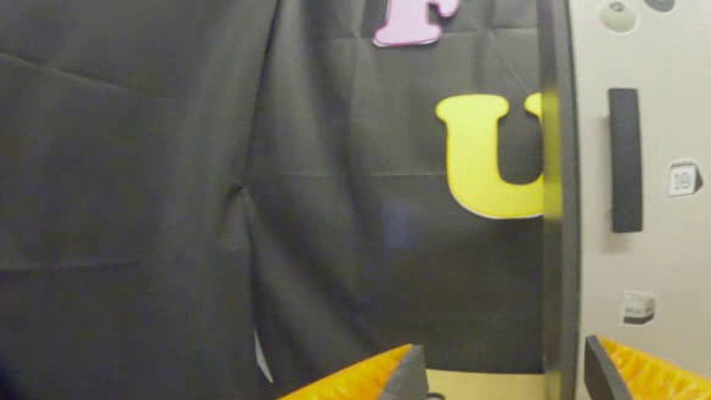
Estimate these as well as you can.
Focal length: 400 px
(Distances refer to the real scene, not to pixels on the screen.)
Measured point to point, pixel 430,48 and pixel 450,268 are 63.4 cm apart.
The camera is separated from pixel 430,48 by 93.3 cm.
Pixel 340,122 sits 99.5 cm from the camera.
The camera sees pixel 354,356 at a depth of 100.2 cm.
